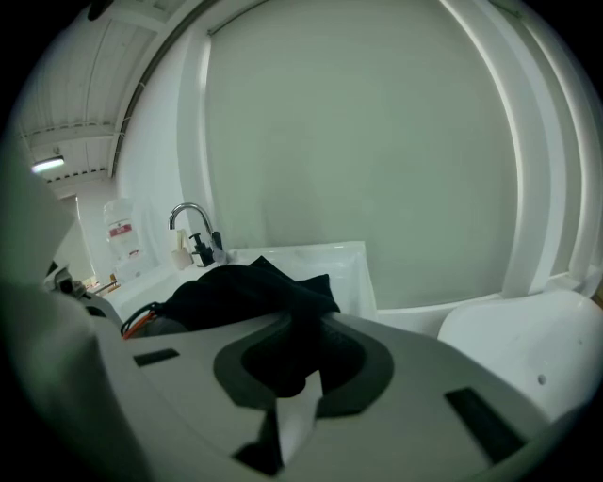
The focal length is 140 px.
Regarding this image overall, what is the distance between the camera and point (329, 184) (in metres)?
0.51

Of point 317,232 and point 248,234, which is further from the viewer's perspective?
point 248,234

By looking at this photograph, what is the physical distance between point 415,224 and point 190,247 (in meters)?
1.02

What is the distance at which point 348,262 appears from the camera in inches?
15.75

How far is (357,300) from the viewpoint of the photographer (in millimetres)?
246

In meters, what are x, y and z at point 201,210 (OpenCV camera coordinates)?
(-0.369, -0.103, 0.440)

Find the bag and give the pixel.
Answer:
(246, 293)

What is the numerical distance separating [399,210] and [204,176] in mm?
957

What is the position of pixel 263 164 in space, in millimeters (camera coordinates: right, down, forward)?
(-177, -324, 561)

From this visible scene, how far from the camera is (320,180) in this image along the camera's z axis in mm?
511

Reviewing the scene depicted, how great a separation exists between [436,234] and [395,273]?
22.4 centimetres

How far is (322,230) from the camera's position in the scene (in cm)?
56.5

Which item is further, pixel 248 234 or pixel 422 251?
pixel 248 234

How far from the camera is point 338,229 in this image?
544mm

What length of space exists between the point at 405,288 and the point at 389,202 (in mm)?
373

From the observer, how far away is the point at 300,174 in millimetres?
528

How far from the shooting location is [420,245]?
0.46 metres

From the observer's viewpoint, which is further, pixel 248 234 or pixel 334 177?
pixel 248 234
